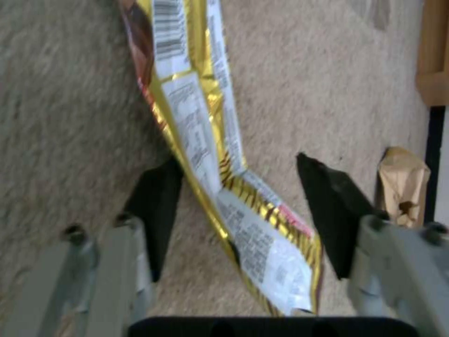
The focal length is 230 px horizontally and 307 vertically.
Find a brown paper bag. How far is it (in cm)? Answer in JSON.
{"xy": [404, 173], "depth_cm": 41.8}
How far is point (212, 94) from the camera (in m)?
0.132
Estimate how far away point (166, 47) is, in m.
0.109
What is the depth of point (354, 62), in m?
0.305
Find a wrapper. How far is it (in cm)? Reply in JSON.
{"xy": [175, 35], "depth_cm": 11.2}
